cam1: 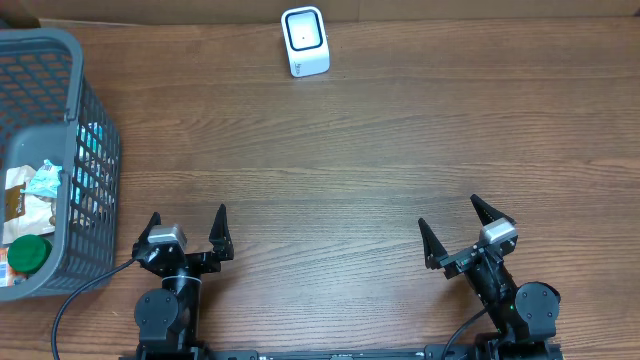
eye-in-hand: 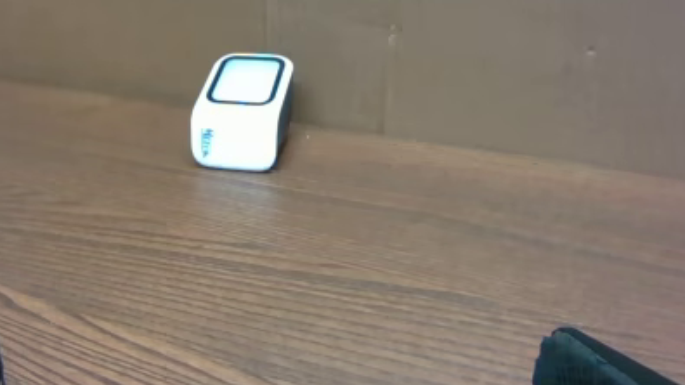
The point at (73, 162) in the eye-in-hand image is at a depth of 57.5 centimeters.
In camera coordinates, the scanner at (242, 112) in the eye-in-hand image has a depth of 54.8 centimeters.
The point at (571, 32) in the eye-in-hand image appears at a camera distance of 55.6 centimeters.
